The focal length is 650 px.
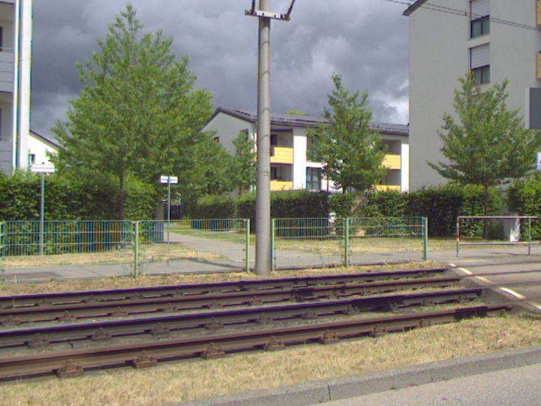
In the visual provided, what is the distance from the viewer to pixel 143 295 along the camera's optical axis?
9.64 metres

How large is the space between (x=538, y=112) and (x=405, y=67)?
35975 millimetres

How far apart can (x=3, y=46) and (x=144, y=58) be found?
4.82m

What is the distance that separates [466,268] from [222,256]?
499 centimetres

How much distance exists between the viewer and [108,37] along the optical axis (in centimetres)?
2582

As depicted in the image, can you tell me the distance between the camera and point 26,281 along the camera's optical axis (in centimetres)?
1125

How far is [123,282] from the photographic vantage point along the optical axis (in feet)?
36.8

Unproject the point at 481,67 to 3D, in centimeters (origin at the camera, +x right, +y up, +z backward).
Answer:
(1237, 758, -3802)

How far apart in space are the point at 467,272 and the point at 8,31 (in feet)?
58.3

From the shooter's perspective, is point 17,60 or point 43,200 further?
point 17,60

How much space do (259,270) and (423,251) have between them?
18.4 feet

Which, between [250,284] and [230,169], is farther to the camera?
[230,169]

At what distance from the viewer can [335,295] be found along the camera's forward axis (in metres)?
9.73

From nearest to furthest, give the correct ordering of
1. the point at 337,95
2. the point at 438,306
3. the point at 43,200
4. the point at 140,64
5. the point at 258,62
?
the point at 438,306 → the point at 258,62 → the point at 43,200 → the point at 140,64 → the point at 337,95

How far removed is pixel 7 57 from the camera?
807 inches

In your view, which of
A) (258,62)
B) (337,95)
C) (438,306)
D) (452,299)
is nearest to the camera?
(438,306)

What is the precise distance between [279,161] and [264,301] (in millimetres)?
47770

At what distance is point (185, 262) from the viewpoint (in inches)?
547

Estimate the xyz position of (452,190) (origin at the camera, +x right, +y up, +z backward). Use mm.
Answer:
(7964, 549, -28636)

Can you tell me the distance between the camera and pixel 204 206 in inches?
1880

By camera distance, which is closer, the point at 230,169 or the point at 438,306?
the point at 438,306

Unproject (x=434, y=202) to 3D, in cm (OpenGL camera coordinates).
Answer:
(711, 3, -2830)

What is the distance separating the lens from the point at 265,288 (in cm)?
1081
